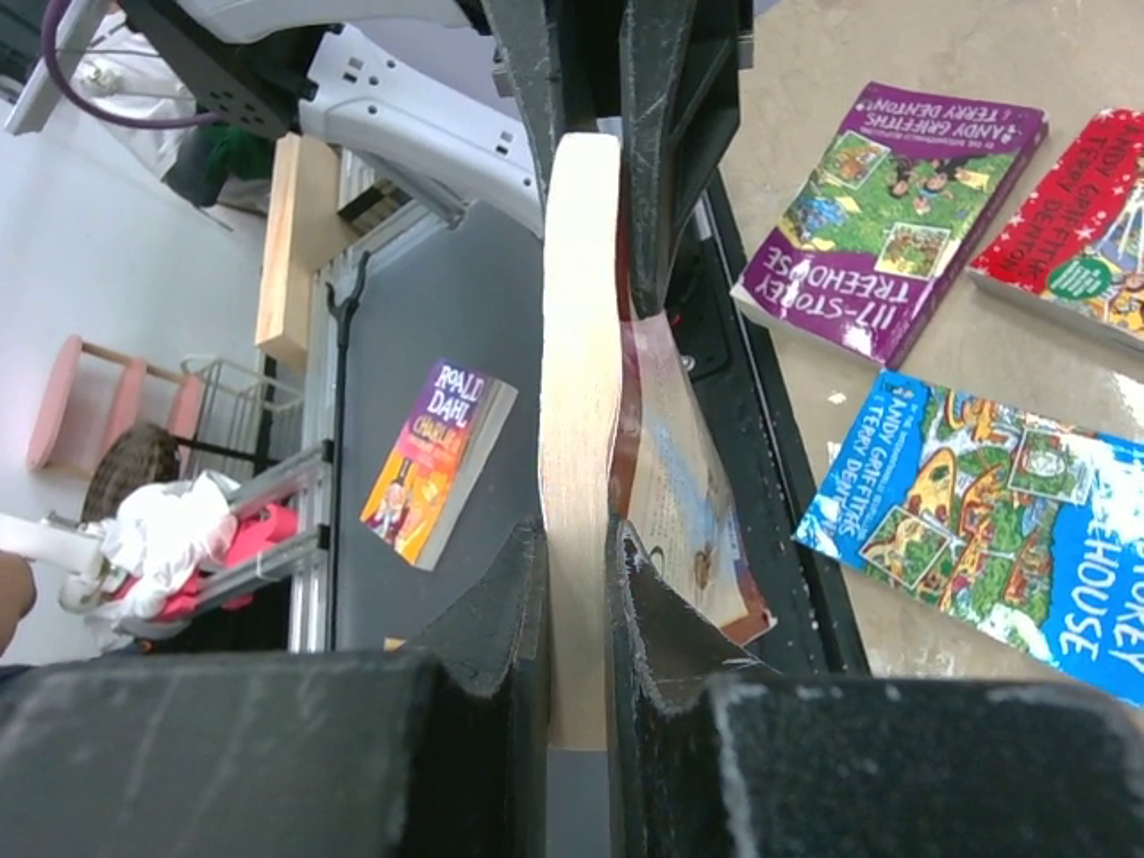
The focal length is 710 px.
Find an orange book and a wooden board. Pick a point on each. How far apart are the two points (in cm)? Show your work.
Orange book: at (447, 438), depth ≈ 69.9 cm
Wooden board: at (308, 233), depth ≈ 104.1 cm
Gap in the image plane ≈ 41.3 cm
Depth gap = 104.1 - 69.9 = 34.2 cm
Distance = √(gap in the image plane² + depth gap²) = √(41.3² + 34.2²) = 53.6 cm
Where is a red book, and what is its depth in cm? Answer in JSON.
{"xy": [1066, 258], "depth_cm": 41.9}
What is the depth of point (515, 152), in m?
0.476
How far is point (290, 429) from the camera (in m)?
2.157
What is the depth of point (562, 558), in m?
0.133
